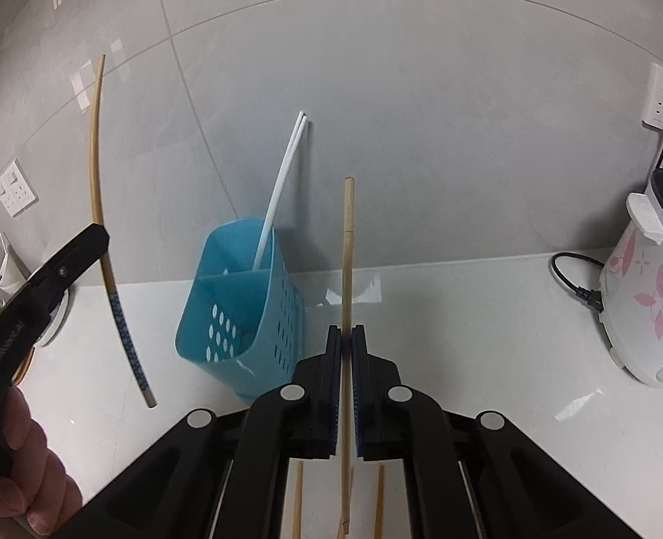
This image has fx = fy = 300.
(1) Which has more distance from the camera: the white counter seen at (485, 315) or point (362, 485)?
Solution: The white counter seen at (485, 315)
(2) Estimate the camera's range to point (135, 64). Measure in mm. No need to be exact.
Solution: 188 millimeters
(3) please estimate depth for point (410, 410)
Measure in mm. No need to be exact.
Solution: 72 millimeters
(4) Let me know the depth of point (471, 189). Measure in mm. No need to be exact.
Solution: 293 millimeters
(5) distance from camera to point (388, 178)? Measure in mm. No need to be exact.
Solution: 292 millimeters
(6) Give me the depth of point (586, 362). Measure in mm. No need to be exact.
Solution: 250 millimeters
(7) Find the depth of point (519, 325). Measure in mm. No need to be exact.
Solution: 308 millimeters
